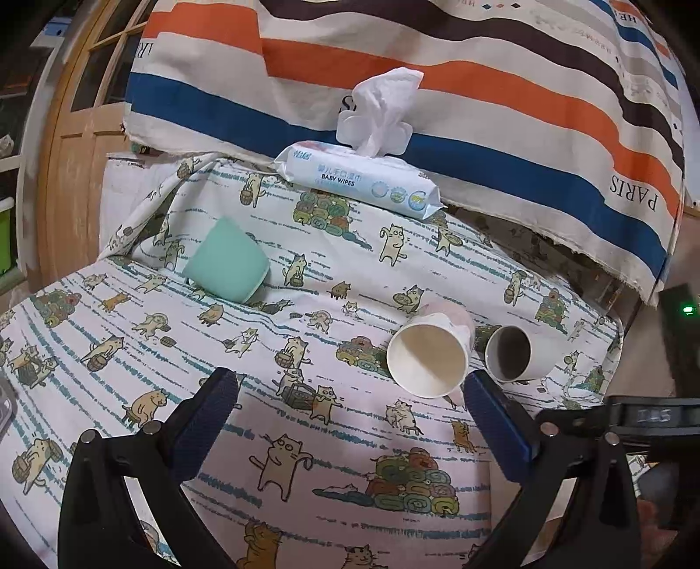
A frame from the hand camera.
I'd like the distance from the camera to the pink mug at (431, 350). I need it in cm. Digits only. 28.0
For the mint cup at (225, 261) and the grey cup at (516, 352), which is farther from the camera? grey cup
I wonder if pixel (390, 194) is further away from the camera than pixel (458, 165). No.
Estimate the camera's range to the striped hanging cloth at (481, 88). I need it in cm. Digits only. 27.7
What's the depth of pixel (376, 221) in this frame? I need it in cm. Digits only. 32.7
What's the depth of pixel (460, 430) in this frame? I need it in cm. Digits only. 22.4
